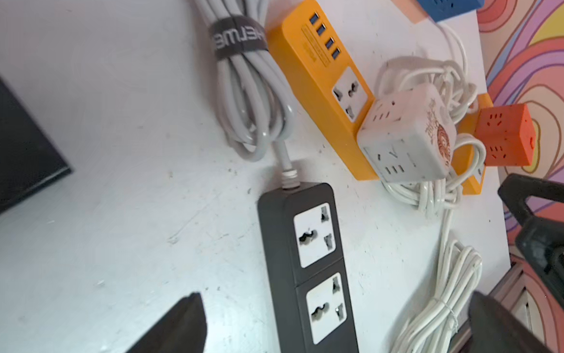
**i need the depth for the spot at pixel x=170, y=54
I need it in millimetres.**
207 mm.

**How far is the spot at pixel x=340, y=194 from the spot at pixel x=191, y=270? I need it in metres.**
0.138 m.

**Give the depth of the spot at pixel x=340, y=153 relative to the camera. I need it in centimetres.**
28.7 cm.

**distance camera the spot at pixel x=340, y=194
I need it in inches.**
11.6 in.

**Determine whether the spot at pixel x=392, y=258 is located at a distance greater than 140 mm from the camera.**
Yep.

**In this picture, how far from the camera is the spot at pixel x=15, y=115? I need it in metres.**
0.148 m.

